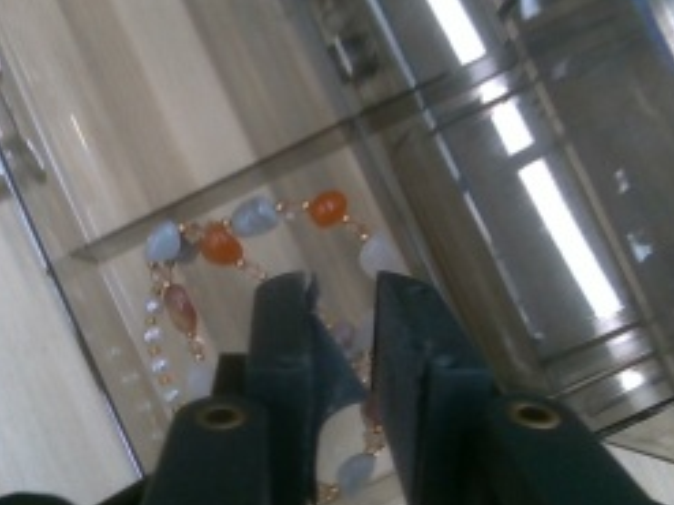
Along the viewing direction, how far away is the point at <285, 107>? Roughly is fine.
17 cm
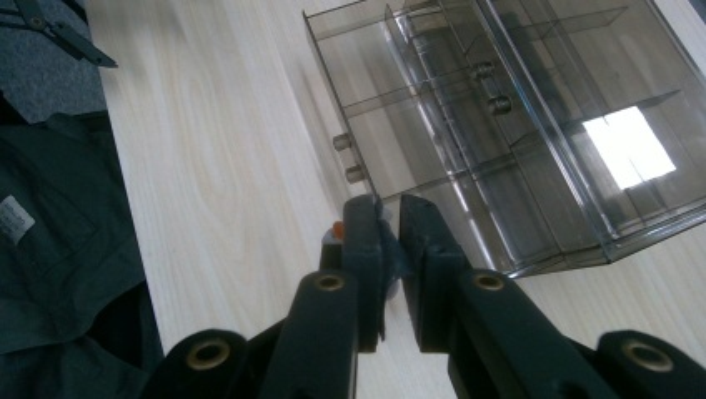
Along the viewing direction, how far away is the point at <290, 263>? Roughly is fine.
26 cm
